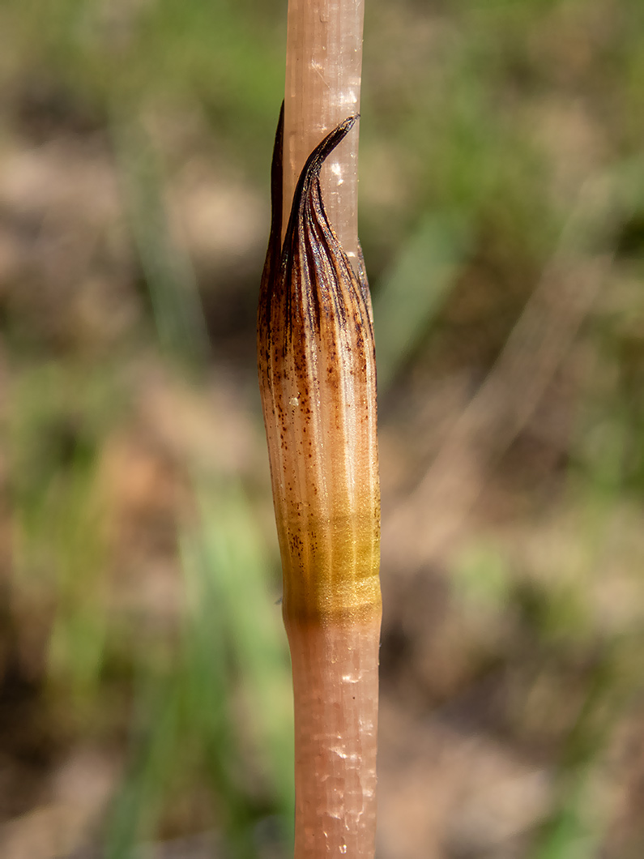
width of the brown leaf sheath at x=319, y=405 (inches)?
0.2 inches

So how far away from us is the brown leaf sheath at x=319, y=405 in this picture (inches)?
2.2 inches

I'd like the real length of the brown leaf sheath at x=319, y=405, please. In inches, please.
0.8 inches

